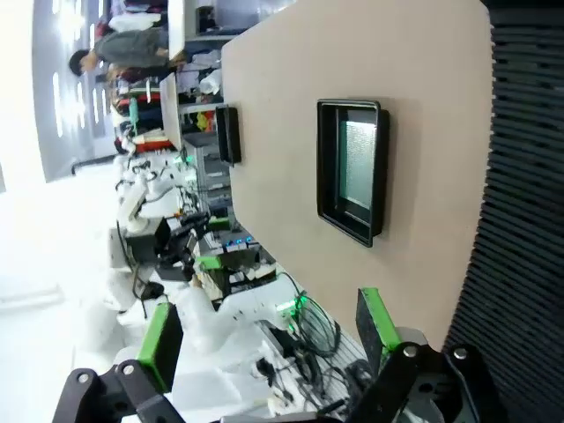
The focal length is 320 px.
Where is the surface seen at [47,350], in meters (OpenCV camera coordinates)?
(-2.722, 1.518, 2.735)

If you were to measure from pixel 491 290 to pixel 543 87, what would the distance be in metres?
0.19

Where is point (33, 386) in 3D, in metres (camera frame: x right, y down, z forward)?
(-2.587, 1.735, 2.220)

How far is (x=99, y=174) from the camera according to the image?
3556 millimetres

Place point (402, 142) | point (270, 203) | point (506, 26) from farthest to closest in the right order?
point (270, 203), point (402, 142), point (506, 26)

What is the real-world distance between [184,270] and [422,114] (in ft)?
1.29

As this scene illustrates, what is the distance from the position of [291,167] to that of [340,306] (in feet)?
0.95

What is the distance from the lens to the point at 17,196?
3.04m

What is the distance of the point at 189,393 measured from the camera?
1186 mm

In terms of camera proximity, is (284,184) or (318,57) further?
(284,184)

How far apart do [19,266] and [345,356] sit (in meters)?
4.44

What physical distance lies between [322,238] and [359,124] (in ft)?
0.76

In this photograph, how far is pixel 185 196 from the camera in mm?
2867

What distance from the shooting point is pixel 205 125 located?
157.87 inches

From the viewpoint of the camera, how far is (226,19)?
10.306 ft

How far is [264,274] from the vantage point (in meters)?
3.39

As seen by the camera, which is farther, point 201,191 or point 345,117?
point 201,191

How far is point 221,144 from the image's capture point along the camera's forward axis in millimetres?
988

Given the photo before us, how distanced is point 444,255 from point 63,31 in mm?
5771

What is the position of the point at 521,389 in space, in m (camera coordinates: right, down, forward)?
(0.236, 0.169, 0.219)

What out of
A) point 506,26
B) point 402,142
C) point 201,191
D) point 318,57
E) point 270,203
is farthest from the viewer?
point 201,191

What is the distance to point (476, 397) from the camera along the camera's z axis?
6.9cm

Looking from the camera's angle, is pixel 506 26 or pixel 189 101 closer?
pixel 506 26
